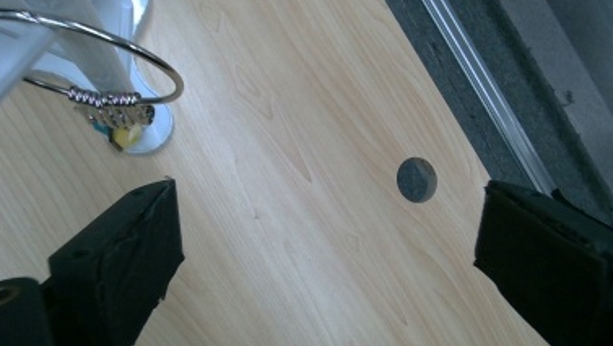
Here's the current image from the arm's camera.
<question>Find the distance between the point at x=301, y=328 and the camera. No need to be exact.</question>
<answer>13 in</answer>
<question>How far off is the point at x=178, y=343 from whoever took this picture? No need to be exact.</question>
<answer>12 in</answer>
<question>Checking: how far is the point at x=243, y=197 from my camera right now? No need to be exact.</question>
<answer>13 in</answer>
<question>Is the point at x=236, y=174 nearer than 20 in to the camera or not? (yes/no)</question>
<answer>yes</answer>
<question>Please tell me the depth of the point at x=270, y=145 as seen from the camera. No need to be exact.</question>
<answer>14 in</answer>
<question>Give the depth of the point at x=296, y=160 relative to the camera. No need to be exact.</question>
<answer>14 in</answer>
